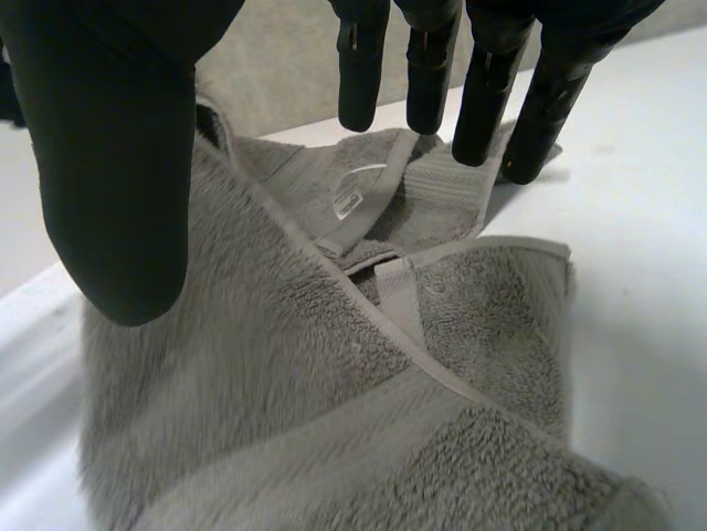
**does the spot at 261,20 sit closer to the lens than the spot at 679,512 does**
no

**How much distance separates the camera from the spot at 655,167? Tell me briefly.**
Close to 11.6 inches.

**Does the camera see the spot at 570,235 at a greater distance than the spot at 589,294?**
yes

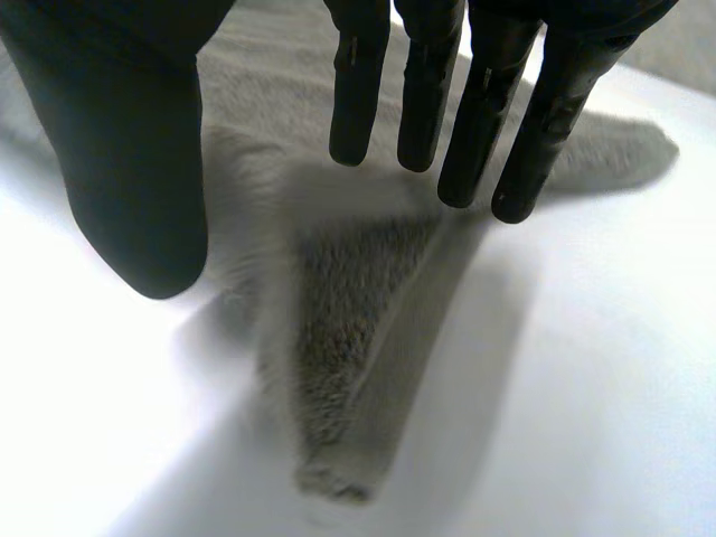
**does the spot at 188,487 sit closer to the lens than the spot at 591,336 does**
yes

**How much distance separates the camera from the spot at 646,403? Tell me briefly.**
Close to 6.1 inches.

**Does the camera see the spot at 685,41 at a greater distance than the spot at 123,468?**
yes

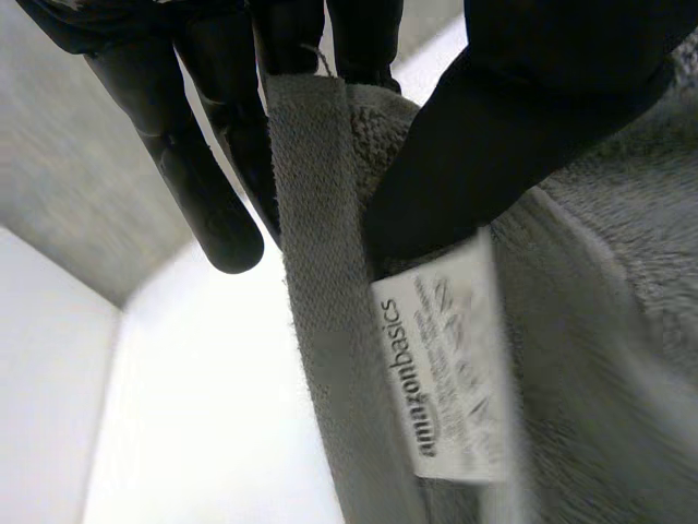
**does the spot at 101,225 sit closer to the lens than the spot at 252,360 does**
no

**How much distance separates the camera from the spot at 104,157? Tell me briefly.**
Close to 21.7 inches.

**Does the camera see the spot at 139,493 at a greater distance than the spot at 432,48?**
no

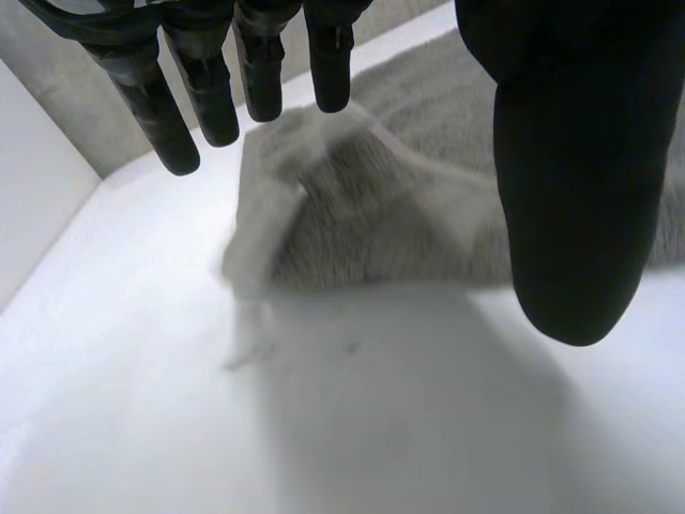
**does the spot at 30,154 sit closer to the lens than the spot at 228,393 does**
no

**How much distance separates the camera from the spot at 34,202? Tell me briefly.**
Close to 19.7 inches.

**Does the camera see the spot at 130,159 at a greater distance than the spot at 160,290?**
yes

